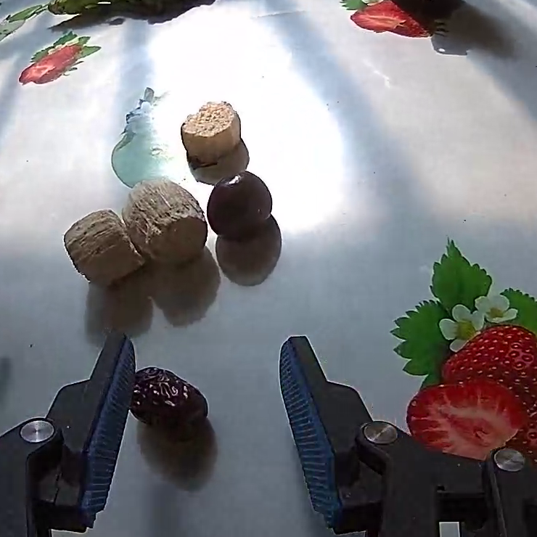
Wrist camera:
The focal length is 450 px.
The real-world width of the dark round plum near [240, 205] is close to 2.6 centimetres.
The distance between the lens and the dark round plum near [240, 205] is 16.3 centimetres.
